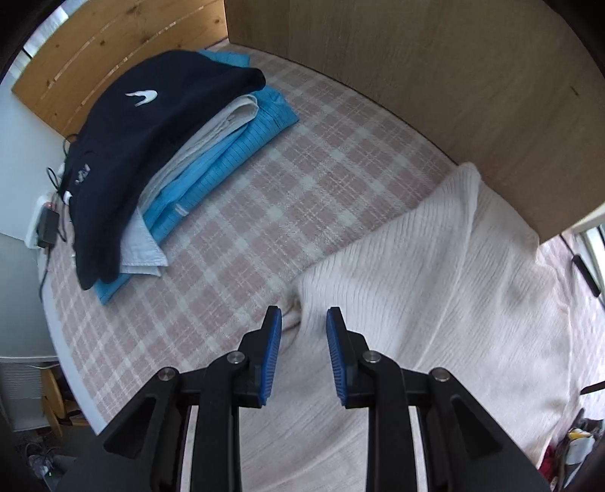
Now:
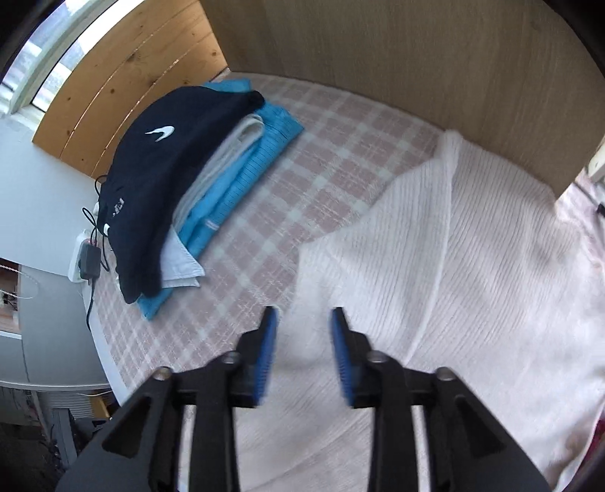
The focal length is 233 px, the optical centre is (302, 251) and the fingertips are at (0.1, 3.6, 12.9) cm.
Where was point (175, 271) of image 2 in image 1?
[135, 257]
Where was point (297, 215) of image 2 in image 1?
[277, 215]
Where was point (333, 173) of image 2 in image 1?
[323, 175]
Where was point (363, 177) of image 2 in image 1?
[354, 186]
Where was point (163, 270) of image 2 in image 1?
[123, 254]
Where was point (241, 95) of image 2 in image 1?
[239, 71]
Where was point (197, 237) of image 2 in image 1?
[163, 222]
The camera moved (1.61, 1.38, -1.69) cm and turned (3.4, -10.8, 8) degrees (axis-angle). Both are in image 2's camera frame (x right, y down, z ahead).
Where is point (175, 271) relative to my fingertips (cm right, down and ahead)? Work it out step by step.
Match in image 1: (135, 257)
Lens distortion: too large to triangulate
Depth by eye ≈ 20.5 cm
Right of the camera ≈ -12.5 cm
Down from the camera ≈ 1.9 cm
From the fingertips = (right, down, depth) - fingertips = (-12.5, 1.9, 20.5) - (0.1, 3.6, 12.9) = (-12.6, -1.7, 7.6) cm
Between the fingers? no
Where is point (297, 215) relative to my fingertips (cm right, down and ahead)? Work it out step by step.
Match in image 1: (277, 215)
Lens distortion: small
Corrected for the turn = (277, 215) rotated by (-3.4, 10.8, -8) degrees = (317, 230)
Parallax in x = 317 - 297 = 20 px
Pixels from centre = 317 - 302 = 15 px
Depth = (focal length · move right - pixels from centre · move ahead) / parallax = (233 · 1.61 - 15 · (-1.69)) / 20 = (375.13 - (-25.35)) / 20 = 400.48 / 20 = 20.0 cm
Right of the camera = (x - centre x) · depth / focal length = (297 - 302) · 20.0 / 233 = -0.4 cm
Down from the camera = (y - centre y) · depth / focal length = (215 - 251) · 20.0 / 233 = -3.1 cm
From the fingertips = (right, down, depth) - fingertips = (-0.4, -3.1, 20.0) - (0.1, 3.6, 12.9) = (-0.5, -6.7, 7.1) cm
Between the fingers? no
